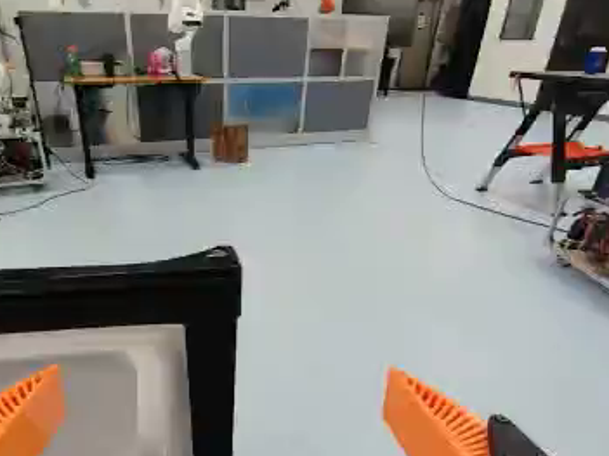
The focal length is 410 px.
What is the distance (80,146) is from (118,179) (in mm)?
698

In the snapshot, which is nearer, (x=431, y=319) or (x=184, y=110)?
(x=431, y=319)

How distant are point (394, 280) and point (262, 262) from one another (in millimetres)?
632

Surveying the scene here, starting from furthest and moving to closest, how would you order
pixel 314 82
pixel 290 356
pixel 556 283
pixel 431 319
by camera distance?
1. pixel 314 82
2. pixel 556 283
3. pixel 431 319
4. pixel 290 356

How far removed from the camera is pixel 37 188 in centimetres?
295.1

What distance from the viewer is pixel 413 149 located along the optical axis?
4.745 metres

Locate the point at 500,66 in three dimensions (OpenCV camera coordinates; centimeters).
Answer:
(347.0, -286.5, 875.4)

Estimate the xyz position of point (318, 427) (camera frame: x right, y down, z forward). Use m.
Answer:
(0.042, 0.561, 1.128)

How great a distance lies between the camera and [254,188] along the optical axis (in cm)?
325.0

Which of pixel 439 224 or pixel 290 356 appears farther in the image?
pixel 439 224

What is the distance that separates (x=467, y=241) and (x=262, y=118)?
2575mm

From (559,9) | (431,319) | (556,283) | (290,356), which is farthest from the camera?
(559,9)

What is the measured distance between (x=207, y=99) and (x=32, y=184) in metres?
1.801

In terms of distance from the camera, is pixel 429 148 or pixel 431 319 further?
pixel 429 148

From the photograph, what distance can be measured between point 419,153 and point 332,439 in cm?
388.5

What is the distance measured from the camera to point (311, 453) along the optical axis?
40.79 inches

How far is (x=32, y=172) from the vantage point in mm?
2854

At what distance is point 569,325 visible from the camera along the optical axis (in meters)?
1.818

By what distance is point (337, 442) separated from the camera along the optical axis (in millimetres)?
1085

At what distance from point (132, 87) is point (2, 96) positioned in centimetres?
127.6

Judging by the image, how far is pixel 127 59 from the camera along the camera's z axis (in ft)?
11.802

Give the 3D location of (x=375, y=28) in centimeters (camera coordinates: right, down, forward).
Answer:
(66.8, -197.1, 465.7)

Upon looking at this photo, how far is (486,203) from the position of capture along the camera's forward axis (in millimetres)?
3204
